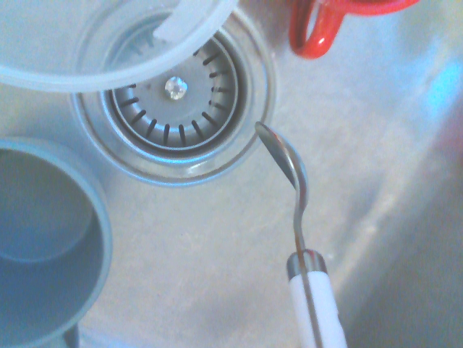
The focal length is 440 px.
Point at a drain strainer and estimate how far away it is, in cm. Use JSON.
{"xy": [170, 98], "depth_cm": 27.6}
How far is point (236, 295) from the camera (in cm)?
30.0
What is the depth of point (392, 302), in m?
0.279
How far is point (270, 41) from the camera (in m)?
0.263
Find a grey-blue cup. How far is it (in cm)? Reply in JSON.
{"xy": [44, 239], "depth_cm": 27.1}
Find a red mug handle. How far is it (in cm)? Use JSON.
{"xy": [318, 32], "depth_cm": 23.4}
